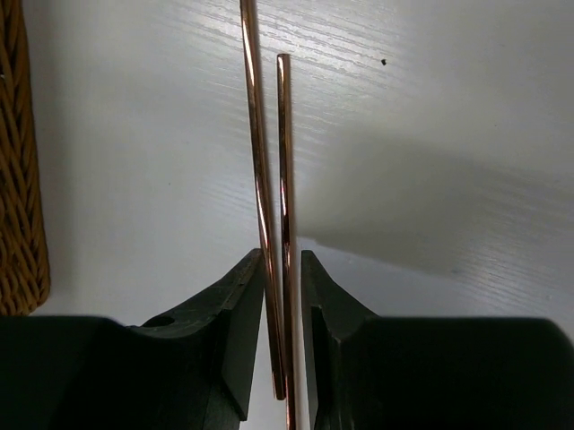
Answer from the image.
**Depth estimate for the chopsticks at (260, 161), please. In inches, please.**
around 6.0 inches

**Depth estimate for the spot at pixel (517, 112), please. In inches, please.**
around 4.5 inches

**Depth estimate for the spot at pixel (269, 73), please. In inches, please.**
around 5.4 inches

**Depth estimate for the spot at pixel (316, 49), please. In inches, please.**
around 5.0 inches

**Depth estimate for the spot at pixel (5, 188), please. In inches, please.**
around 7.2 inches

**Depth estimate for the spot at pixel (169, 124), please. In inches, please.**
around 6.3 inches

